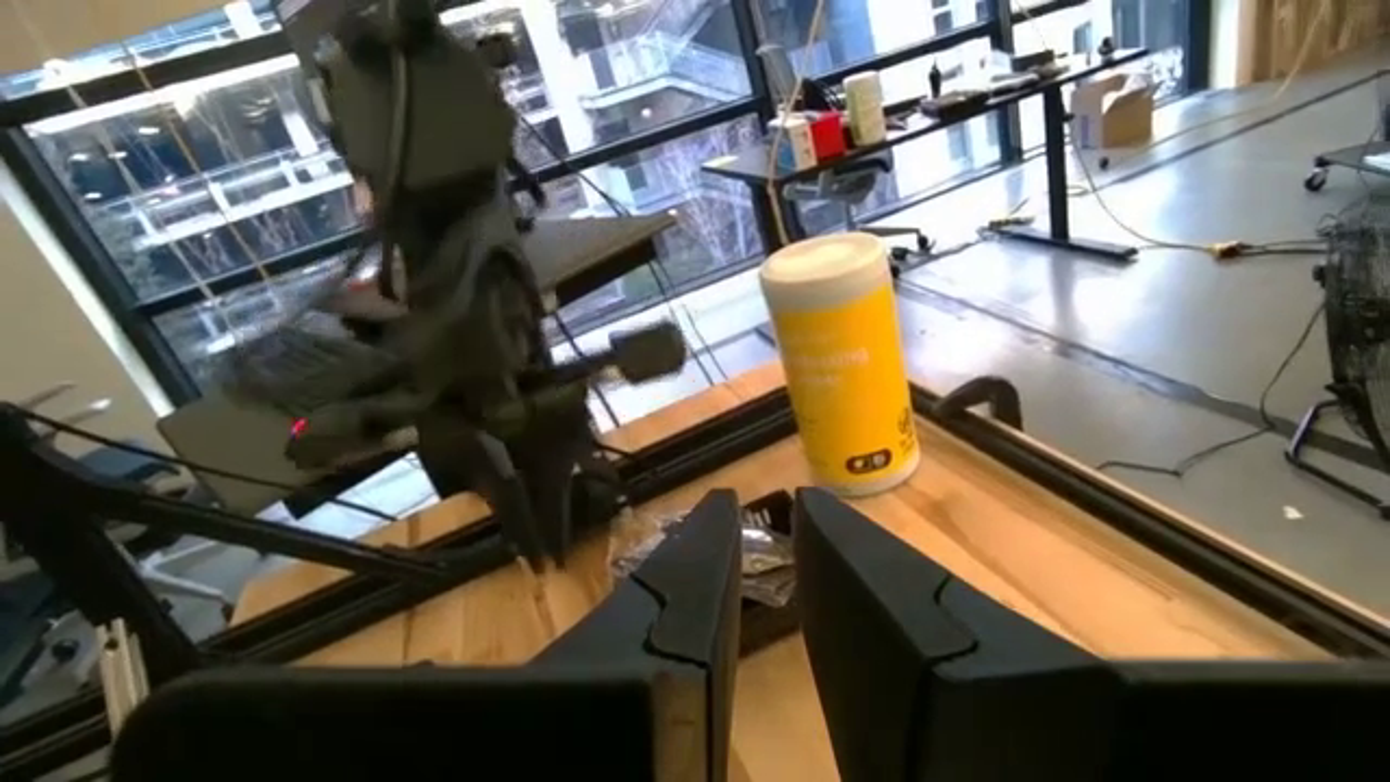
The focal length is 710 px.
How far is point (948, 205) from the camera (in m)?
3.912
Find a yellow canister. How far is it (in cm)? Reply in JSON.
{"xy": [845, 368], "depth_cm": 57.5}
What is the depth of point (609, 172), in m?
3.595
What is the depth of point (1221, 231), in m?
2.813
